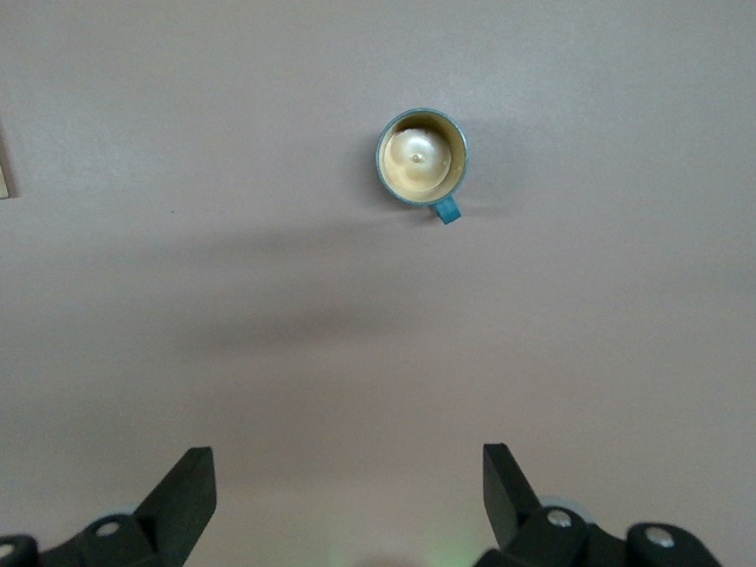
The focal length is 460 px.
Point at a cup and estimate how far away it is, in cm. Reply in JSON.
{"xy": [421, 154], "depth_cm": 48.5}
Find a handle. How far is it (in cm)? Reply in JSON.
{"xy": [447, 209], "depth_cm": 47.0}
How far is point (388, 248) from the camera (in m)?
0.520
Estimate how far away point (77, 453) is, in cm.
61.1
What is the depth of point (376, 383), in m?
0.565
